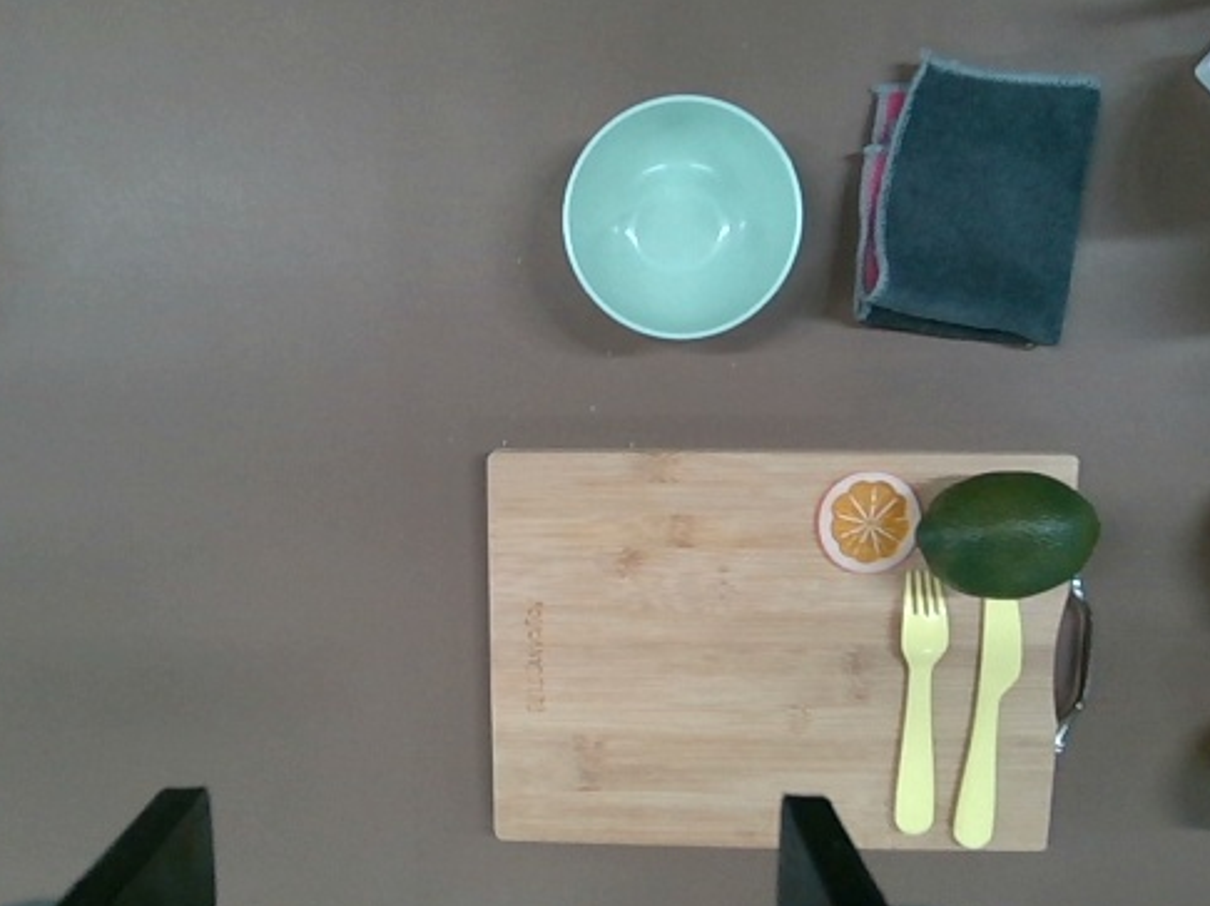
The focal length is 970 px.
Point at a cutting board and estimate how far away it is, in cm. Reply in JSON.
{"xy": [693, 673], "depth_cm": 56.6}
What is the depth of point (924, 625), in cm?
54.4
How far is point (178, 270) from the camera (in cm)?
56.2
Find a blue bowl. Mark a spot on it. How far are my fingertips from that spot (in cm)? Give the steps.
Where the fingertips would meet: pixel (505, 817), depth: about 16.4 cm
Blue bowl: pixel (680, 202), depth: about 52.8 cm
Forward = object depth - fingertip depth = 52.8 - 16.4 = 36.4 cm
Right of the fingertips: about 7.2 cm
Down from the fingertips: about -20.5 cm
Distance = sqrt(forward^2 + right^2 + down^2) = sqrt(36.4^2 + 7.2^2 + (-20.5)^2) = 42.4 cm
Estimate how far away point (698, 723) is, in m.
0.571
